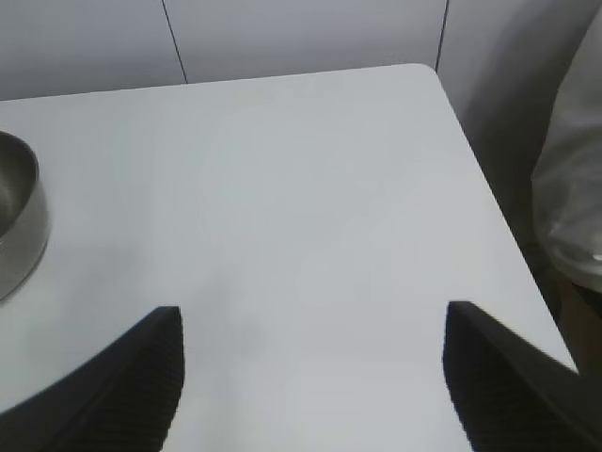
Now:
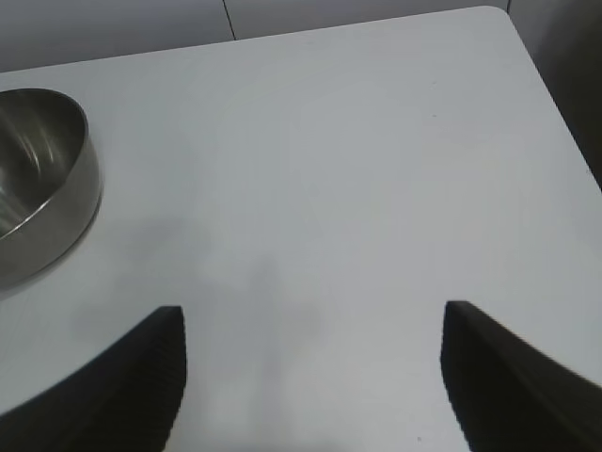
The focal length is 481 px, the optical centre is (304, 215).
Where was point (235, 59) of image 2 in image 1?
[185, 103]
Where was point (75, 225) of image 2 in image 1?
[22, 264]
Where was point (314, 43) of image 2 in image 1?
[260, 91]
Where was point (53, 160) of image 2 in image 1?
out of view
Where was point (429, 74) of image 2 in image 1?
[364, 124]
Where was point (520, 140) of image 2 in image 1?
[442, 186]
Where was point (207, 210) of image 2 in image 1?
[155, 248]
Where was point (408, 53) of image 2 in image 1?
[346, 103]
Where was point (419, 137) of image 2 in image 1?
[355, 182]
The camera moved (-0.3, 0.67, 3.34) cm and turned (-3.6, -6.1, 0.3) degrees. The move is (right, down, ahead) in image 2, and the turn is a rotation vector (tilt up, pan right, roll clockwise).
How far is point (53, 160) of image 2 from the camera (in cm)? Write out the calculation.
Same point in image 1: out of view, so can't triangulate
Depth ≈ 47.6 cm
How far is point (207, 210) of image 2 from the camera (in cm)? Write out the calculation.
Same point in image 1: (155, 248)
Lens distortion: small
With the camera's turn undone = (155, 248) rotated by (3.6, 6.1, -0.3) degrees = (210, 218)
Disparity in y = 218 − 210 = 8 px, too small to triangulate
Depth ≈ 43.3 cm
